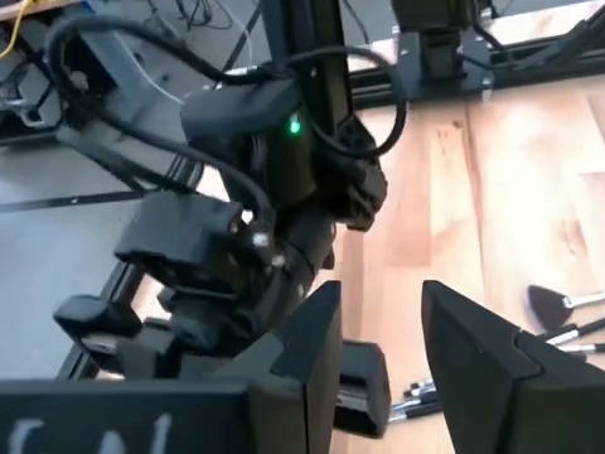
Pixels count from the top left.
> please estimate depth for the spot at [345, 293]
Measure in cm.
It's 40.0 cm away.
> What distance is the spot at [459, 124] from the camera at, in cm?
Roughly 49.6 cm from the viewpoint.
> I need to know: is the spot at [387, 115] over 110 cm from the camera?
No.
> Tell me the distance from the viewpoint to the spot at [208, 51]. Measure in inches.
About 114.9 in from the camera.
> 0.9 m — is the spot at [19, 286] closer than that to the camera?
No.
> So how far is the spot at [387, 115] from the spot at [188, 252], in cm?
Looks like 43.6 cm.
